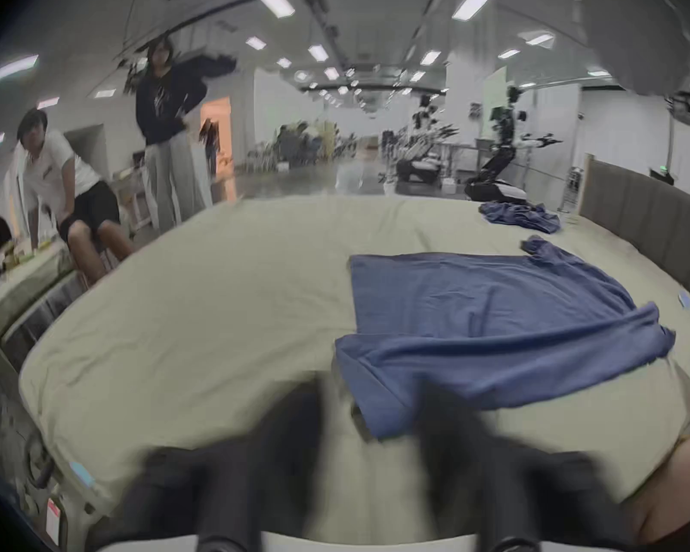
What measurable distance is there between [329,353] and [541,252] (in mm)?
536

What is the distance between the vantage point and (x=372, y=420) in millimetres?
205

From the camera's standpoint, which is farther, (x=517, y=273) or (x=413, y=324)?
(x=517, y=273)

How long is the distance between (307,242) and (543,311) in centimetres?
53.7

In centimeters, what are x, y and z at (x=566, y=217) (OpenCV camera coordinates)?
(113.1, -30.2, 88.0)

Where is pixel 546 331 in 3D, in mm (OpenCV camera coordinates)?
(287, 84, 266)

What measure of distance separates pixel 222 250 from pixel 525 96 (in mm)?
4340

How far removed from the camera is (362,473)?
16.9cm

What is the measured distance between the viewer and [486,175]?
232.1 centimetres

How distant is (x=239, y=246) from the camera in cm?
60.7

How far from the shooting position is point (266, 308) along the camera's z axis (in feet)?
1.250

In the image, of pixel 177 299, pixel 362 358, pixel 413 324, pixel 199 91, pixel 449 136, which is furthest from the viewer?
pixel 449 136

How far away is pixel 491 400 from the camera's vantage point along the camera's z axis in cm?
20.9

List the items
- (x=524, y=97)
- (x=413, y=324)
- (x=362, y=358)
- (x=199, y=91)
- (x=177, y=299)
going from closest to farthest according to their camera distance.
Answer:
(x=362, y=358), (x=413, y=324), (x=177, y=299), (x=199, y=91), (x=524, y=97)

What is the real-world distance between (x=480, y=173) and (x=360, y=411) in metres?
2.956

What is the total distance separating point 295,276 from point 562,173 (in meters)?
3.234

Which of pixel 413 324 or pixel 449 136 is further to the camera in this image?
pixel 449 136

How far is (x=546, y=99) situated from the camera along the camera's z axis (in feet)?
6.156

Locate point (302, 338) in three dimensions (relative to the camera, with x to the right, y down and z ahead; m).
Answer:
(-0.058, 0.084, 0.321)

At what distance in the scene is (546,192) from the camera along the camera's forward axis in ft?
7.566

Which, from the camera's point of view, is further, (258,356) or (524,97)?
(524,97)

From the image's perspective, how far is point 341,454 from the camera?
186 millimetres

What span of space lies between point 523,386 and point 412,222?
594 mm
